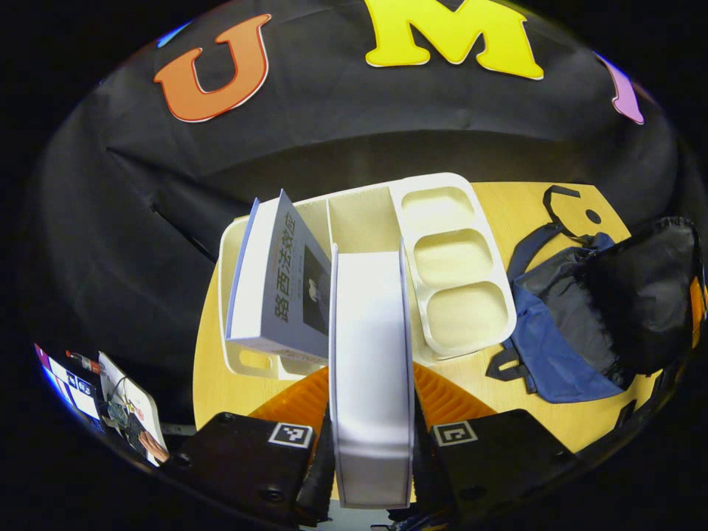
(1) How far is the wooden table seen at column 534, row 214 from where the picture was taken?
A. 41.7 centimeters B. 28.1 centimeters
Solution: A
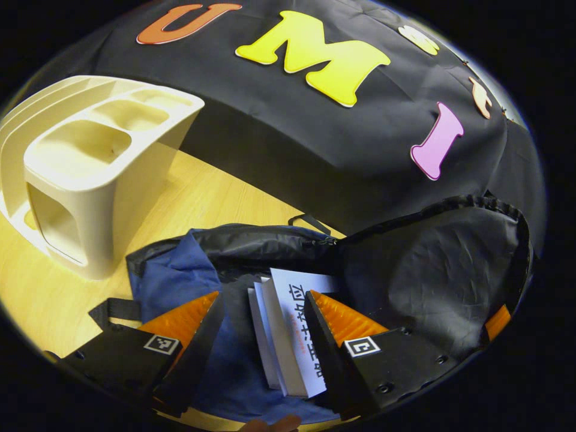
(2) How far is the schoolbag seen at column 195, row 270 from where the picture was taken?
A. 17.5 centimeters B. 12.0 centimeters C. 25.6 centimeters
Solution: A
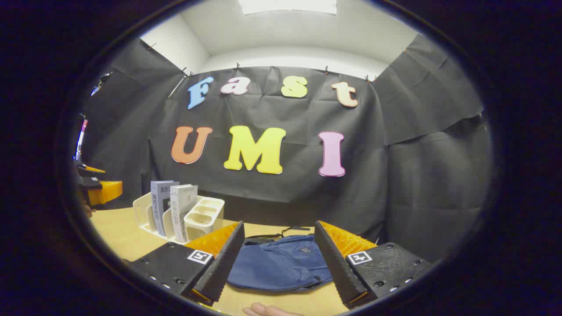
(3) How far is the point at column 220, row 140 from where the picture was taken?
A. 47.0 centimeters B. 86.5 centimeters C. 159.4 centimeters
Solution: B
